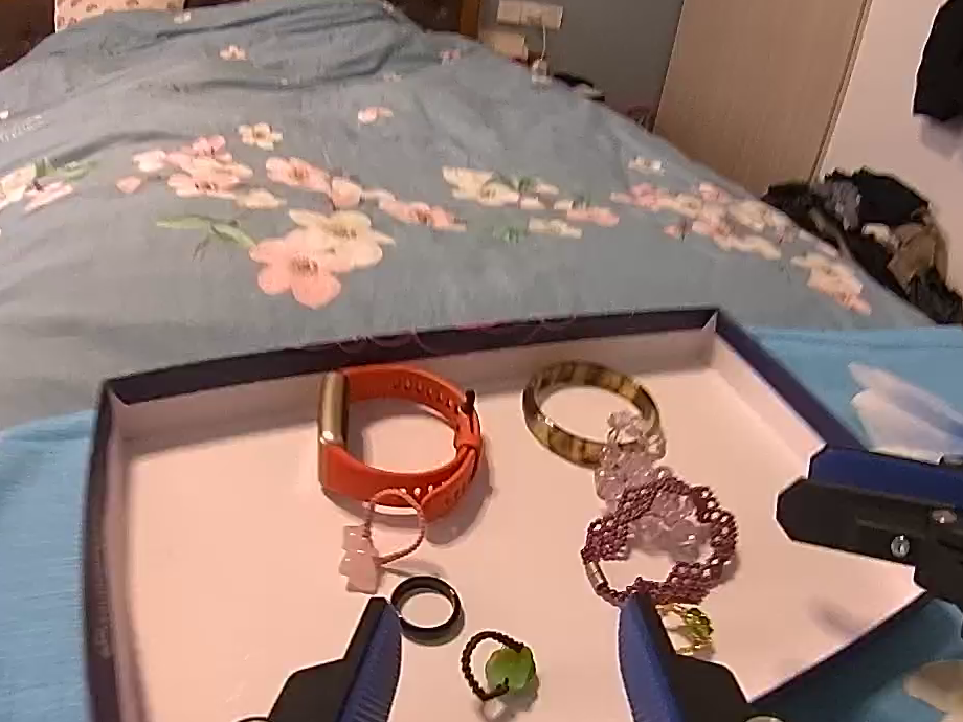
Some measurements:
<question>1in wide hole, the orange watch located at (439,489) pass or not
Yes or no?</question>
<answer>no</answer>
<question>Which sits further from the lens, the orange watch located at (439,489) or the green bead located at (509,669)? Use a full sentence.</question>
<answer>Of the green bead located at (509,669) and the orange watch located at (439,489), the more remote from the camera is the orange watch.</answer>
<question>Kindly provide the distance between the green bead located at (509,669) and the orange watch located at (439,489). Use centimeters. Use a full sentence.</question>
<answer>From the green bead located at (509,669) to the orange watch located at (439,489) it is 6.6cm.</answer>
